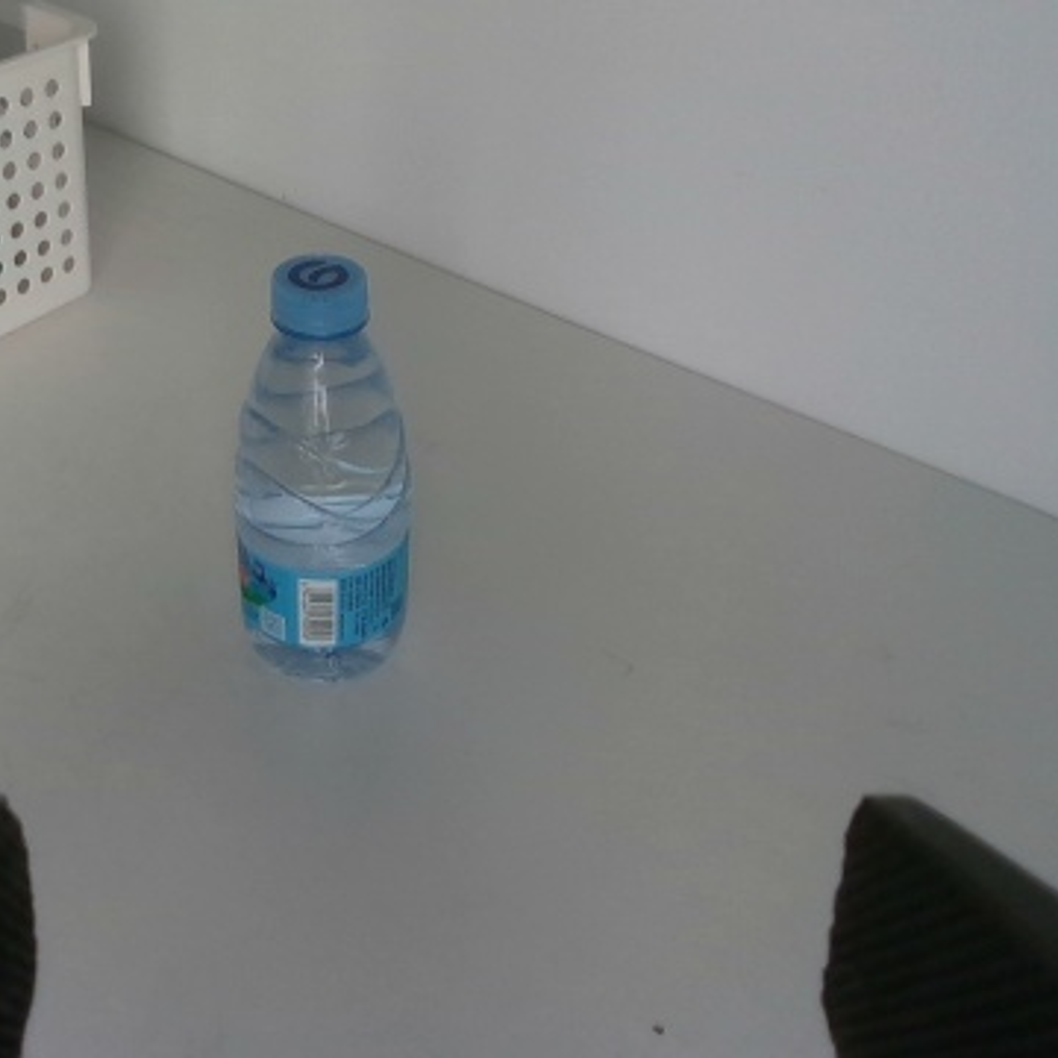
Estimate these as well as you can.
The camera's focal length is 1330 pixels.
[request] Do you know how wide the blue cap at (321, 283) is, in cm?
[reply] 3.0 cm.
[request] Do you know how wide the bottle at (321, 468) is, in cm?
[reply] 6.0 cm.
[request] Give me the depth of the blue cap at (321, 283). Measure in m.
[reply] 0.431 m.
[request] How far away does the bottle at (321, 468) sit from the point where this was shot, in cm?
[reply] 45.1 cm.
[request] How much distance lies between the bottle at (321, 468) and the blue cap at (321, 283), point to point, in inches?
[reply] 2.5 in.
